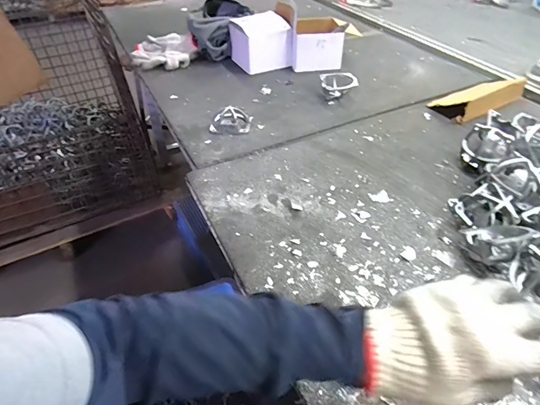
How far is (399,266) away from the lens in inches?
20.64

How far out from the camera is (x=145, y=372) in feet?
0.96

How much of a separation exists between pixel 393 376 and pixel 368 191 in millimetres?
378

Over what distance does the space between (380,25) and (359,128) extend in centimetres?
65.5

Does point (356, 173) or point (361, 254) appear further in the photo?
point (356, 173)

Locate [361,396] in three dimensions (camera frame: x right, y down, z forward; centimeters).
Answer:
(9.8, 20.7, 39.8)

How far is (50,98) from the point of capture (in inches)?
65.42

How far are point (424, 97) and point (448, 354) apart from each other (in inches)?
28.85

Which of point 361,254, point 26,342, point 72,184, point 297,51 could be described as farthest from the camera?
point 72,184

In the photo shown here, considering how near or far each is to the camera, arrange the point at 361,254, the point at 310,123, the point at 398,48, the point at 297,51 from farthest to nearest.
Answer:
the point at 398,48 → the point at 297,51 → the point at 310,123 → the point at 361,254

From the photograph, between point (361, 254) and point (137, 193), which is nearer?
point (361, 254)

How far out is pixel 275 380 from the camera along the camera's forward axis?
1.036 feet

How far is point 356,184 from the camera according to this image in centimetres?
66.0

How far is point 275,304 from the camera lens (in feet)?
1.14

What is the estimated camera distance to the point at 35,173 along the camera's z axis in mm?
1376

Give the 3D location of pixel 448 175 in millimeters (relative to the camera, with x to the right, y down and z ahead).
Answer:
(322, -49, 677)

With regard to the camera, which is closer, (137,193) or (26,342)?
(26,342)

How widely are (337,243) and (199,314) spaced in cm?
29.3

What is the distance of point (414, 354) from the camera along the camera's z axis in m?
0.31

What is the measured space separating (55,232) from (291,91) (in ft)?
3.45

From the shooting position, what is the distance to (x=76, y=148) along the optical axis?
1.39 metres

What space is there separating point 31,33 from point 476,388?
186.9 cm

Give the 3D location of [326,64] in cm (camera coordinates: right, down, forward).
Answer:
(15.2, -36.8, 99.9)
